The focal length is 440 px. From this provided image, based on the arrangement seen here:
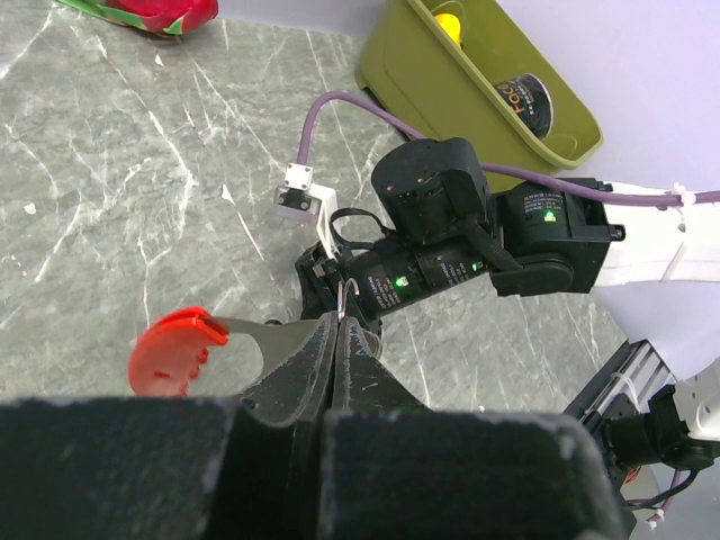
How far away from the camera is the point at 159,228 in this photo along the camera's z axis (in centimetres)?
42.0

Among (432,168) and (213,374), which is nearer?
(432,168)

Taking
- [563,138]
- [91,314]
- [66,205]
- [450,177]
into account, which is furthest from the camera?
[563,138]

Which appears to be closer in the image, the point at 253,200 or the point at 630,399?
the point at 253,200

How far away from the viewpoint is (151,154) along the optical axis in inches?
17.91

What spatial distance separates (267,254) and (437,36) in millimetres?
371

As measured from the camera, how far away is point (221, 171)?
491mm

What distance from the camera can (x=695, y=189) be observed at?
0.71 meters

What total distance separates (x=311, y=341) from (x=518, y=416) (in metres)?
0.09

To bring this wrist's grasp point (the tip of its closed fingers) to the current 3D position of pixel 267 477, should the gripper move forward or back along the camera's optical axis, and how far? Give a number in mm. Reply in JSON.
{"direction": "back", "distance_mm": 99}

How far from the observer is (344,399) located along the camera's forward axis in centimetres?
8.0

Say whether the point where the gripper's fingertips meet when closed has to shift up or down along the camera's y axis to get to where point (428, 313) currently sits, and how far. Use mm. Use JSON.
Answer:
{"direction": "down", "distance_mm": 33}

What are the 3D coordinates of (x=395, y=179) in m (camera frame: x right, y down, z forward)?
(0.025, -0.062, 0.295)

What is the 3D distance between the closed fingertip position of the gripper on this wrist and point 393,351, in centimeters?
35.7

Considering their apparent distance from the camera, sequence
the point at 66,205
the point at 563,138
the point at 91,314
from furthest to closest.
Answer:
the point at 563,138 → the point at 66,205 → the point at 91,314

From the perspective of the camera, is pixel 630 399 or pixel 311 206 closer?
pixel 311 206

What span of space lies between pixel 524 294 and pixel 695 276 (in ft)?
0.38

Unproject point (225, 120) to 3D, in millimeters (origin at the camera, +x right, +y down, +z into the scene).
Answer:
(-161, -184, 530)

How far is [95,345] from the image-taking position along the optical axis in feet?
1.13

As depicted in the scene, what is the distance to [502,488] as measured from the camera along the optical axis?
3.0cm

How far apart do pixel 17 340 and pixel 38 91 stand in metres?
0.25

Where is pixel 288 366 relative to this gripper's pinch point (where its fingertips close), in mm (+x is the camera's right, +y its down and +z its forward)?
(-10, 3, -51)

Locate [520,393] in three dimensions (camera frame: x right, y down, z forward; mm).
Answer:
(212, 158, 575)

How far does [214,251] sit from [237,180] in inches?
3.98

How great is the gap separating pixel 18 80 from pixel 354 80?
46.0cm

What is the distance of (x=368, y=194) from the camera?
604 mm

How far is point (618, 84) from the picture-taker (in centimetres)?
74.7
